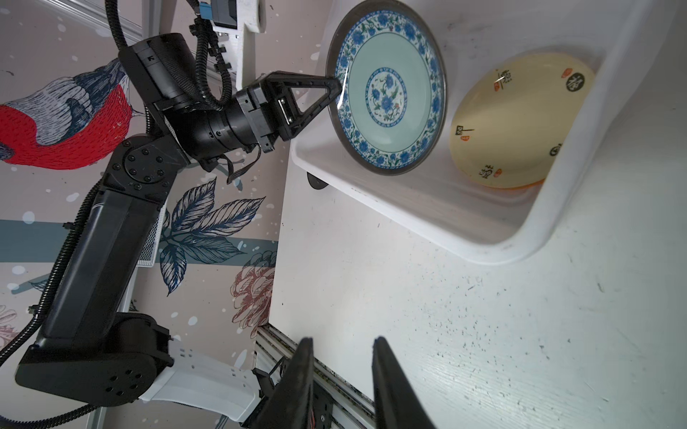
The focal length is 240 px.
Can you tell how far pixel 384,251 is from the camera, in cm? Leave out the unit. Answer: 44.5
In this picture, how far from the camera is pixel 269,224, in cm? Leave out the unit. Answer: 84.7
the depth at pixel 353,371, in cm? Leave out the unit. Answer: 45.6
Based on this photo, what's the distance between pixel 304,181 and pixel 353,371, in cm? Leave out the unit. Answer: 46.9
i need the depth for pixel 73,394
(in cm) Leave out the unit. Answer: 26.3
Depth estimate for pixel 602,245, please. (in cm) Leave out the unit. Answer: 23.6
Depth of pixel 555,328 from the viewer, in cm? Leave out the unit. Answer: 25.3
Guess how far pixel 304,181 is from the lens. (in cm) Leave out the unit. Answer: 71.5
